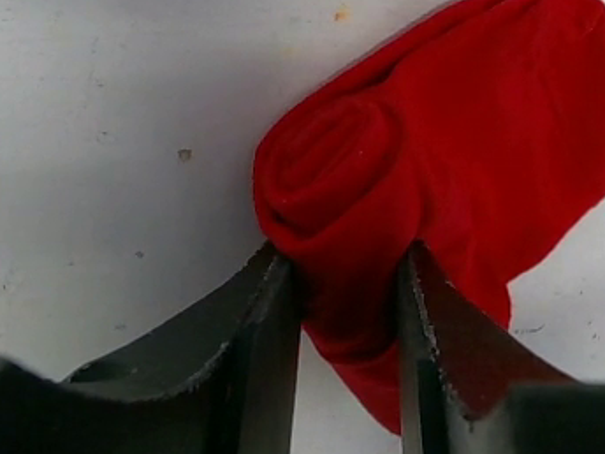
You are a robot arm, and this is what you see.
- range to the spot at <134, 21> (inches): 5
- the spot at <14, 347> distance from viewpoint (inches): 6
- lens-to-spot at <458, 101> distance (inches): 6
